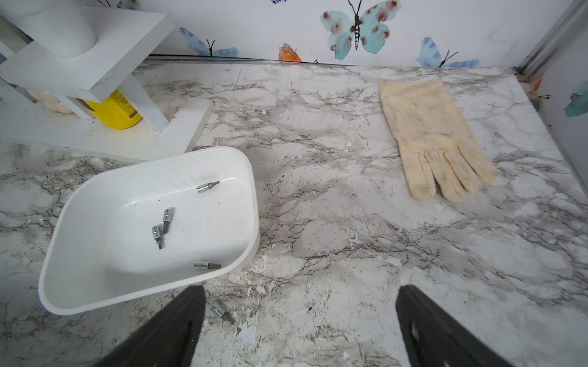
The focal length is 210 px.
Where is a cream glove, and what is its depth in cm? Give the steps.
Location: (429, 127)
Edge pixels: (390, 80), (463, 196)
Size in the image = √((463 - 390)² + (196 - 80)²) = 137 px
Physical size ≈ 23.9 cm
Distance = focal length · physical size / size in the image = 210 · 23.9 / 137 = 36.6 cm
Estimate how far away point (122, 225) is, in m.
0.313
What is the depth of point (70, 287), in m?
0.237
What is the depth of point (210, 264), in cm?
28.2
